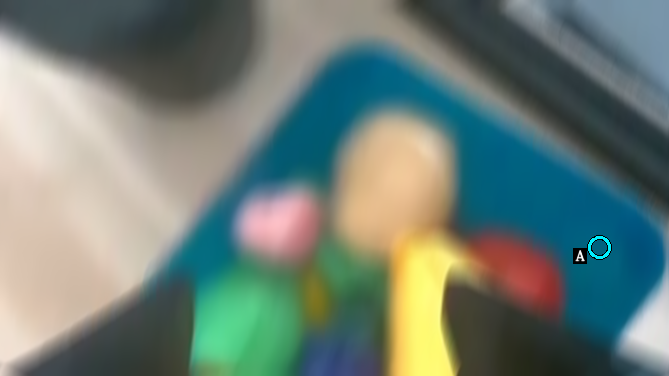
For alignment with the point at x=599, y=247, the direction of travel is right.
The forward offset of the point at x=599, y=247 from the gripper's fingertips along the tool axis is 6.6 cm.
